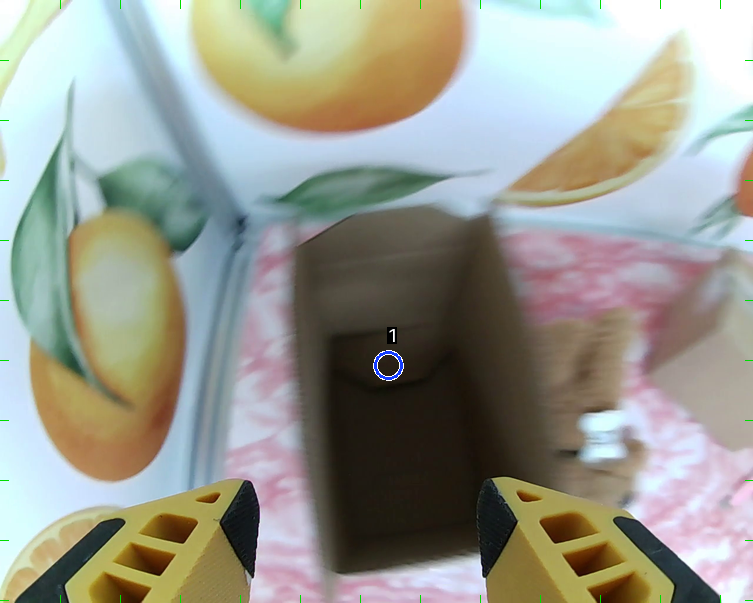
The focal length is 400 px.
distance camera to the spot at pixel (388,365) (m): 0.431
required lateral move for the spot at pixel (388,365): right
